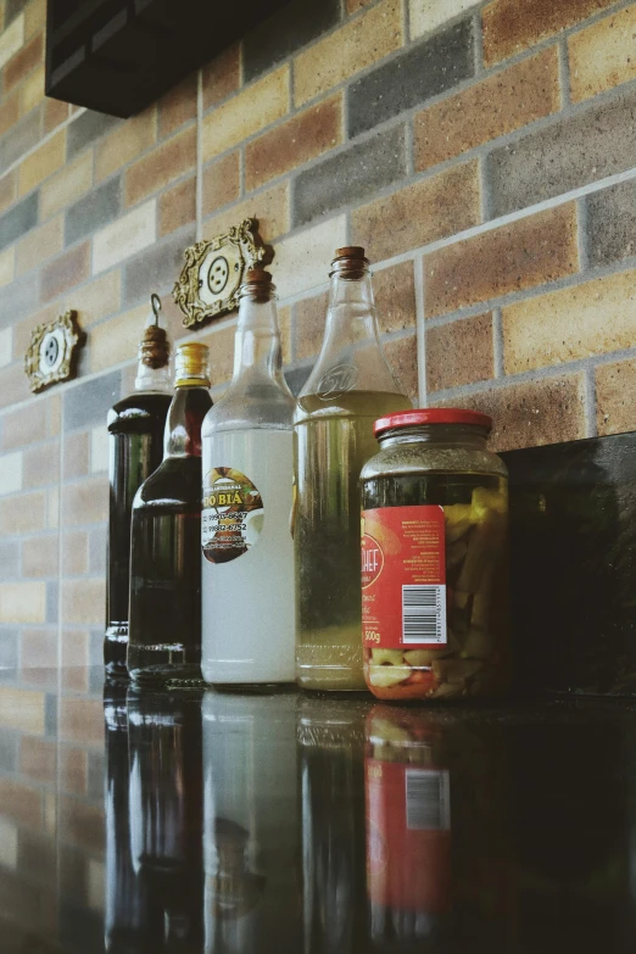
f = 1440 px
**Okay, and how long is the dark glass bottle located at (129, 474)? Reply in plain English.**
Best guess, 32.1 cm.

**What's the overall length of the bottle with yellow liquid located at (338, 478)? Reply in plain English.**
About 30.1 cm.

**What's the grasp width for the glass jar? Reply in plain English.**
Looks like 8.9 cm.

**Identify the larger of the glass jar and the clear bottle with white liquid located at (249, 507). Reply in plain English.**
Looks like the clear bottle with white liquid.

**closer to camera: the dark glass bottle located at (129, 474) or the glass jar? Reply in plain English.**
The glass jar is closest.

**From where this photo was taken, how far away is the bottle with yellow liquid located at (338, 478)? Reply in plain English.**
The bottle with yellow liquid located at (338, 478) sits about 98.2 cm away.

